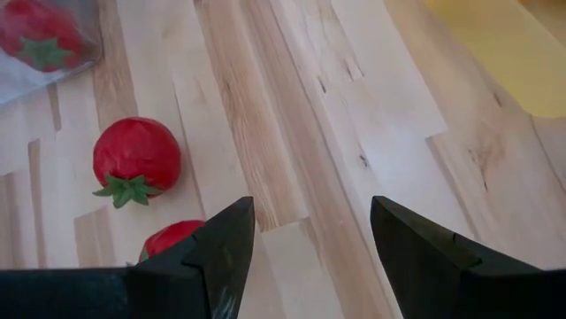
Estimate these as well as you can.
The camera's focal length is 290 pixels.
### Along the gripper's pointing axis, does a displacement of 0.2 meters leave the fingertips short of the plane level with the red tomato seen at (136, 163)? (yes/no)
No.

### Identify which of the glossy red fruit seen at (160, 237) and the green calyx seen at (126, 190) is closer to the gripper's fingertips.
The glossy red fruit.

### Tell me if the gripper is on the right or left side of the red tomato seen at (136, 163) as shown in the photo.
Right.

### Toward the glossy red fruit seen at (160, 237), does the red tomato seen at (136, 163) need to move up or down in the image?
Down.

